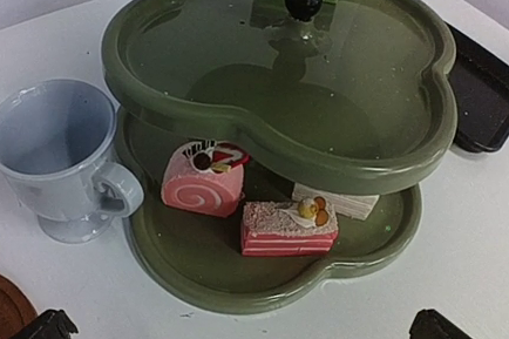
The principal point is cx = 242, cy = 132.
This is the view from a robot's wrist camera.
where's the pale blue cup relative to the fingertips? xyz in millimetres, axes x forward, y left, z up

(176, 141, 51)

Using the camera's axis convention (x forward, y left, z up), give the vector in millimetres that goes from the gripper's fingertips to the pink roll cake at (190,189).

(190, 37, 11)

